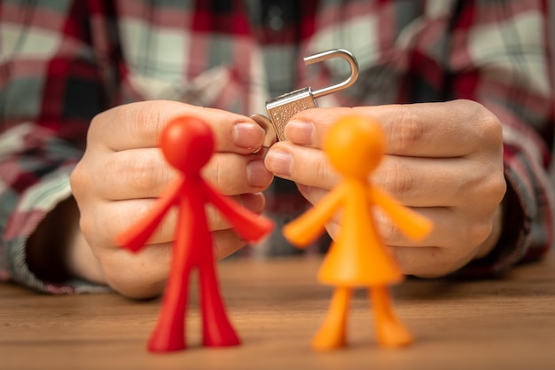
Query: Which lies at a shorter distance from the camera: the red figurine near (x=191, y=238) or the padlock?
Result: The red figurine
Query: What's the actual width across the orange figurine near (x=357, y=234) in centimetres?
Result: 3.9 cm
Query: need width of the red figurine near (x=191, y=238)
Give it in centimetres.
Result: 4.3 cm
